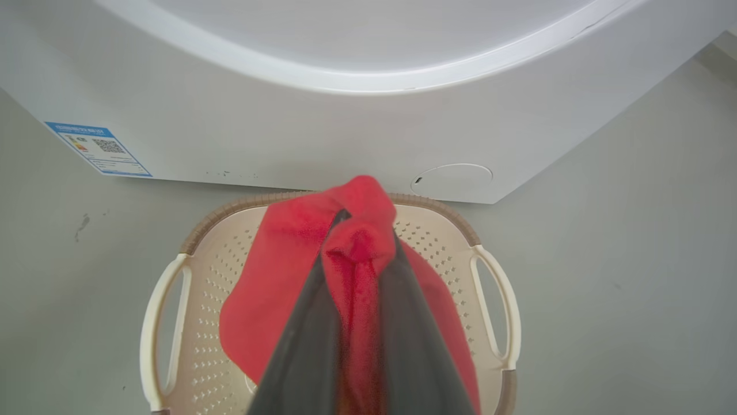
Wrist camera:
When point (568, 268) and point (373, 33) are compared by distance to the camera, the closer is point (373, 33).
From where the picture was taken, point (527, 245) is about 484 mm away.
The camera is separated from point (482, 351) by 277 mm.
